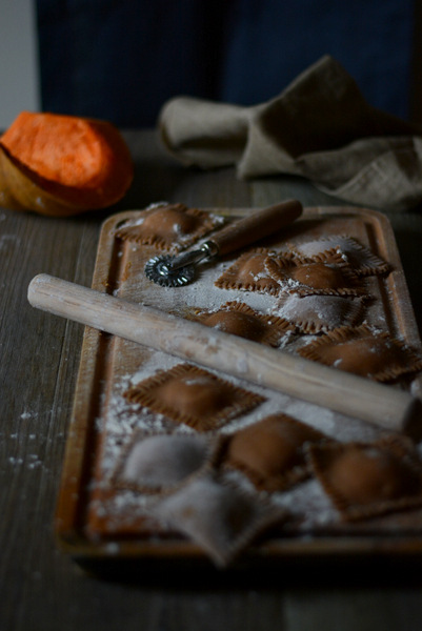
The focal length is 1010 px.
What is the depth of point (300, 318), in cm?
66.5
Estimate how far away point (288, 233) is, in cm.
77.1
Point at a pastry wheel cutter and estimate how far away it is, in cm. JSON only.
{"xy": [221, 244], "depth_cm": 73.3}
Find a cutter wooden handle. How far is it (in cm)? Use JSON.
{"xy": [257, 226], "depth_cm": 74.9}
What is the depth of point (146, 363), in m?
0.644
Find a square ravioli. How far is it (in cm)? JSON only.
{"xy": [193, 397], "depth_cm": 60.2}
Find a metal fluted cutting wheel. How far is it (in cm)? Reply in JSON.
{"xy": [166, 273], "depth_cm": 71.6}
